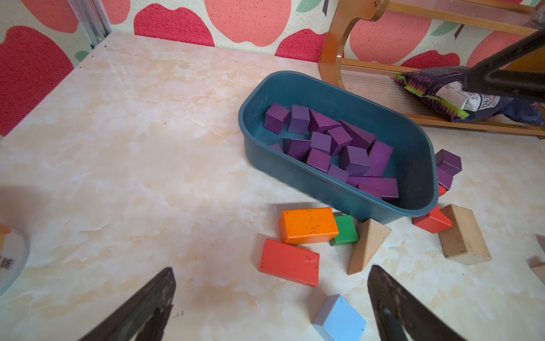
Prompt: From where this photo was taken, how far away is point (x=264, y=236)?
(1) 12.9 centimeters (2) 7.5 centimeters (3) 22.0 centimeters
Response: 3

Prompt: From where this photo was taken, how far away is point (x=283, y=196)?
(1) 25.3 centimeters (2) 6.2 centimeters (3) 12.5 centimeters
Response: 1

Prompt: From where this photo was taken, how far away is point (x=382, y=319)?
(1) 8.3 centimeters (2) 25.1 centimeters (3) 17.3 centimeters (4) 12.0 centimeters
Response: 1

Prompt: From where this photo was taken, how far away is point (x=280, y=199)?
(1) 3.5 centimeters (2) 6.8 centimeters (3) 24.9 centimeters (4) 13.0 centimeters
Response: 3

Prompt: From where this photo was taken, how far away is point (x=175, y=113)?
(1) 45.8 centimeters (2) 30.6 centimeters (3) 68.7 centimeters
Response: 2

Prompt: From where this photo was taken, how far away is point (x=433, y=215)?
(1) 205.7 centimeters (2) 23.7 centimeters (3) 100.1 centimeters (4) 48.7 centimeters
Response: 2

